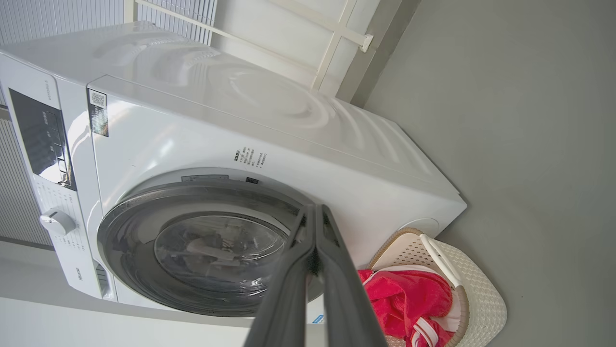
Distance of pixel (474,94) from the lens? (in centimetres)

56.5 cm

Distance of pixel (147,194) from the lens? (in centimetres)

37.5 cm

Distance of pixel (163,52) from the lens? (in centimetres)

52.1 cm

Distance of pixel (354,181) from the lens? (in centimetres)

43.9 cm

